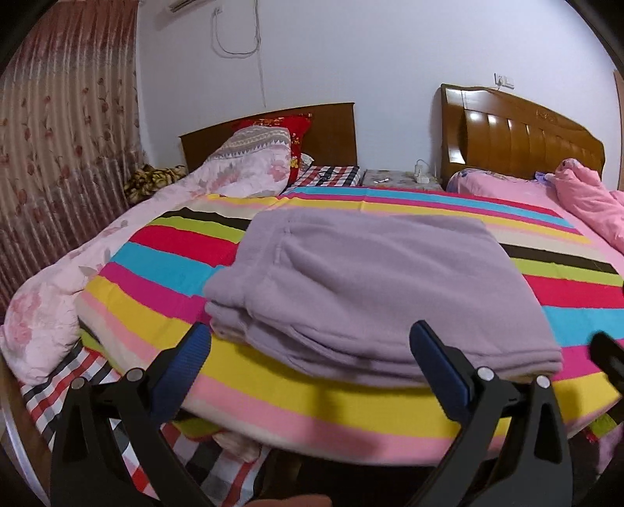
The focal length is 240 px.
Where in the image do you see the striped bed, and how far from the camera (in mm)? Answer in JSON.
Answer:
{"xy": [163, 249], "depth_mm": 370}

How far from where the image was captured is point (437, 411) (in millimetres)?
129

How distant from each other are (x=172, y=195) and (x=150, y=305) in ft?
3.670

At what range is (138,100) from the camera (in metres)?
1.495

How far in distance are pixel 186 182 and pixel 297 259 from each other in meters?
1.406

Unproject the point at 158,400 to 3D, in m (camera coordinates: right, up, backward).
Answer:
(-0.049, -0.046, -0.055)

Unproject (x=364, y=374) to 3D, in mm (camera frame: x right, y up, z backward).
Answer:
(34, -75, -140)

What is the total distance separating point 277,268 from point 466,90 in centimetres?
167.7

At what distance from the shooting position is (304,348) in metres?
0.154

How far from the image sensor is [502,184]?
0.907m

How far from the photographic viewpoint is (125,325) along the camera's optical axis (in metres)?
0.237

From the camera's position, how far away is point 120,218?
878mm

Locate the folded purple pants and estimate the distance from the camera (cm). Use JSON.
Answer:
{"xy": [371, 284], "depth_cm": 17.8}

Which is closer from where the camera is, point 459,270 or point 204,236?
point 459,270

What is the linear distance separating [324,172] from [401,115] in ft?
2.159

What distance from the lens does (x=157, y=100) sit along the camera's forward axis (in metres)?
1.540

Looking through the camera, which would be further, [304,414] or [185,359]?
[304,414]

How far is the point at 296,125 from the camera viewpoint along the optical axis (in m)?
1.353
